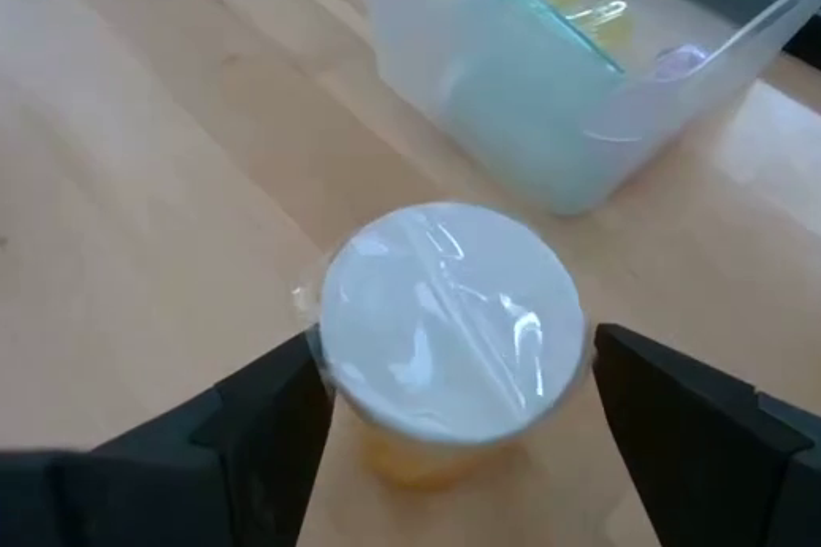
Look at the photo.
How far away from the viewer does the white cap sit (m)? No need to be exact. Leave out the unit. 0.09
